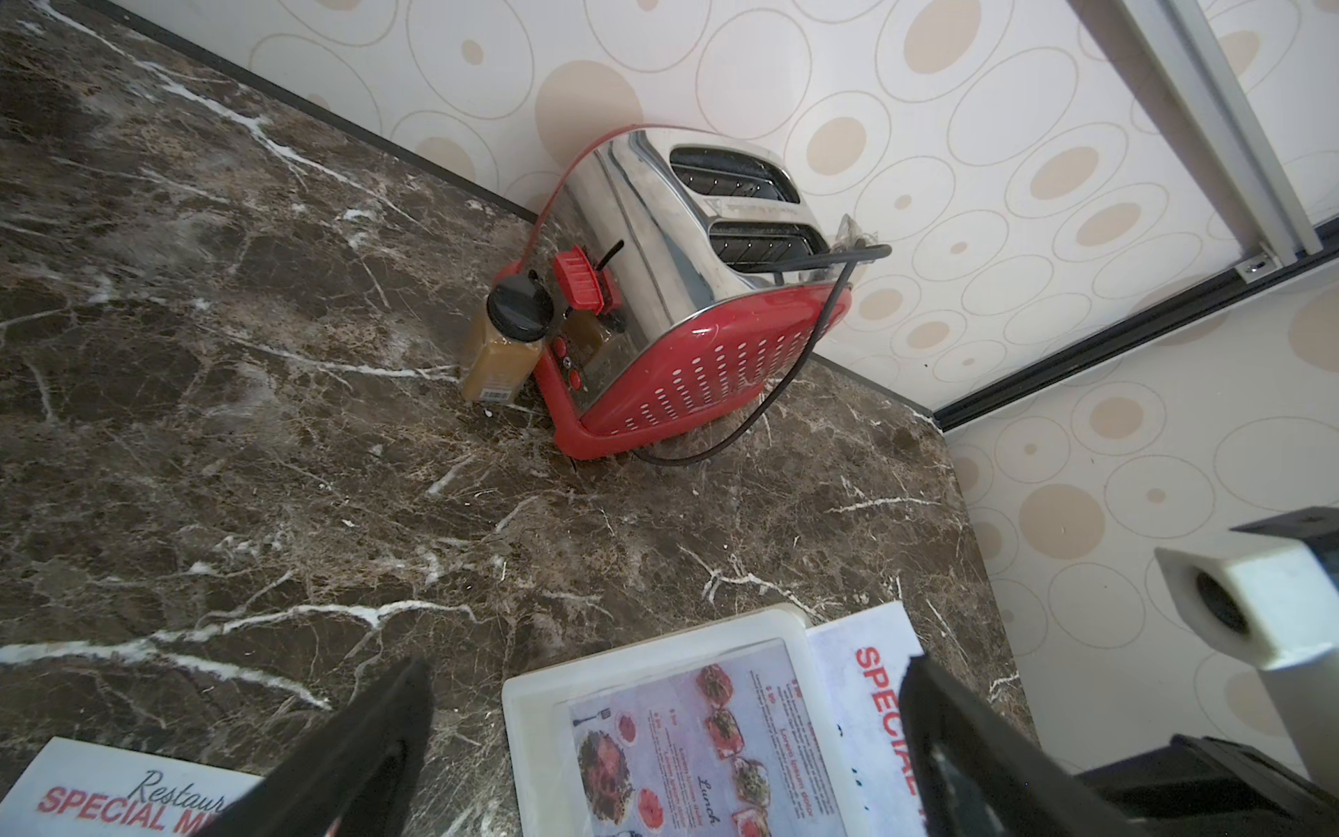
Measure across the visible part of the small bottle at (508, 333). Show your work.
Actual size: about 10.3 cm
Endpoints: (488, 402), (526, 275)
Apparent size = sqrt((526 - 488)^2 + (402 - 275)^2) = 133 px
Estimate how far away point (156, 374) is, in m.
0.280
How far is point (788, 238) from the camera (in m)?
0.378
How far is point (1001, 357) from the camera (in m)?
0.754
